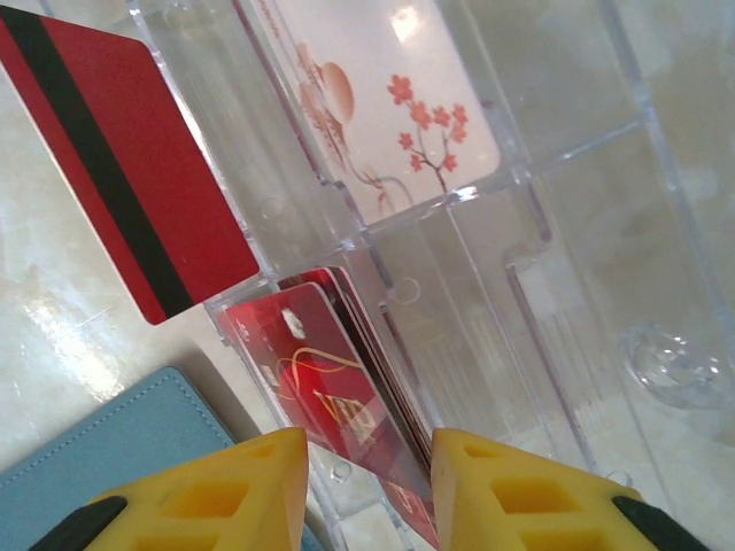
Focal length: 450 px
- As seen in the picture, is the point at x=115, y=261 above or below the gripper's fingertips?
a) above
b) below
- a) above
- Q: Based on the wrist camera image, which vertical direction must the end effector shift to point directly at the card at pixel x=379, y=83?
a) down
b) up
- b) up
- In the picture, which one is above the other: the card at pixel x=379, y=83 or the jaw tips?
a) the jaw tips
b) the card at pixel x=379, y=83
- b) the card at pixel x=379, y=83
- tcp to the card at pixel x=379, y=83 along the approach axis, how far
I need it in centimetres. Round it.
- 2 centimetres
